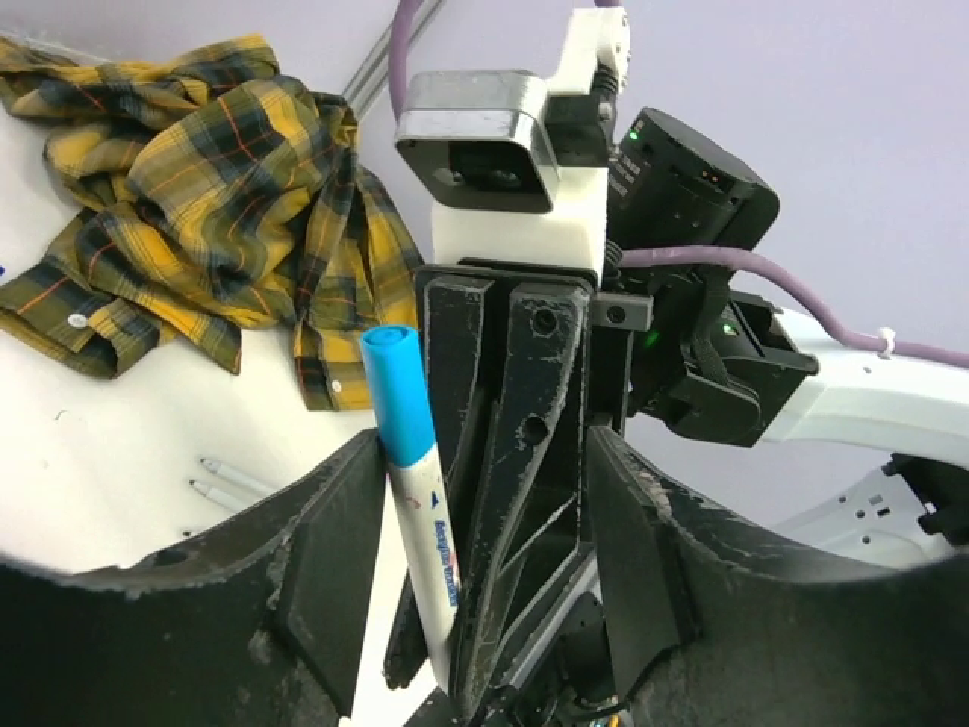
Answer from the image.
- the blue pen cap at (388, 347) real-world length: 3.2cm
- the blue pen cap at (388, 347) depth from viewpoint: 12.1cm
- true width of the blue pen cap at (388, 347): 1.2cm
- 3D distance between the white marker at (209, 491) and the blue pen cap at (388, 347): 36.8cm
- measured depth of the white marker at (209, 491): 42.4cm
